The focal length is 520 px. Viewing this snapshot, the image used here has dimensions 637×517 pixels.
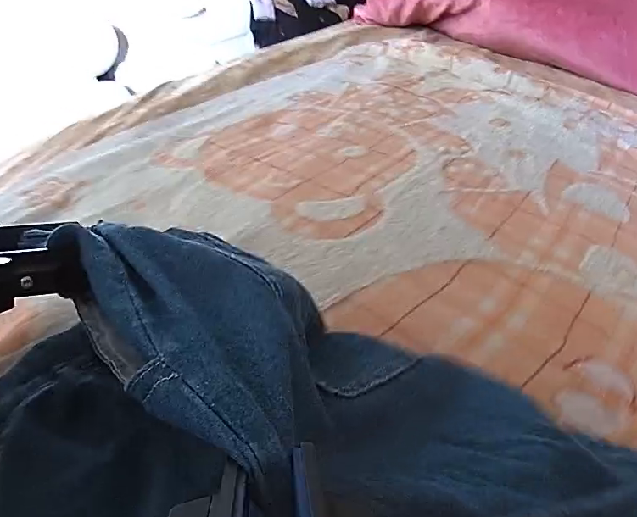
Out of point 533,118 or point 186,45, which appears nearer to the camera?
point 533,118

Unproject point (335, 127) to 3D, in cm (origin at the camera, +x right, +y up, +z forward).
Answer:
(1.8, 13.1, 51.0)

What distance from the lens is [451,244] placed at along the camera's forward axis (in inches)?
13.11

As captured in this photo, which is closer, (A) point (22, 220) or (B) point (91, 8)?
(A) point (22, 220)

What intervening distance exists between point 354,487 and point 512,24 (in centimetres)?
78.9

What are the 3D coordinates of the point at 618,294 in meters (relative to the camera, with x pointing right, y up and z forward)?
(0.187, -0.015, 0.285)

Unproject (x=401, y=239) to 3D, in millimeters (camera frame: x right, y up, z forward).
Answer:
(55, 13, 341)

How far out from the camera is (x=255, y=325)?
0.497 ft

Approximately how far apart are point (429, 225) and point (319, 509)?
290 mm

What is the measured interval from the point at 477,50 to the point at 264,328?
80.6 centimetres

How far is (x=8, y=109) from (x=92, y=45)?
30.3 centimetres

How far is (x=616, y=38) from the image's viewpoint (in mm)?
635

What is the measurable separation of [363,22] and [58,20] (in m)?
0.865

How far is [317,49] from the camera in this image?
836mm

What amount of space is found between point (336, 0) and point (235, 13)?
1.540 ft

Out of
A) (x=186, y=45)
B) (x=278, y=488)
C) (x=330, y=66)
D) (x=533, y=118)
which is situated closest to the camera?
(x=278, y=488)

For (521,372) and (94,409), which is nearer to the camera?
(94,409)

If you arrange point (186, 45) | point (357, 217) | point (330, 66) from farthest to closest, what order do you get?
point (186, 45), point (330, 66), point (357, 217)

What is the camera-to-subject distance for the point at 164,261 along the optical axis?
170 mm

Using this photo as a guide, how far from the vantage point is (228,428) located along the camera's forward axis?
114 millimetres

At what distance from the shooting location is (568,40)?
68.2cm

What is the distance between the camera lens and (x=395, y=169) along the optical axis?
425mm

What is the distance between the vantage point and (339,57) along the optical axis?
75.7 cm
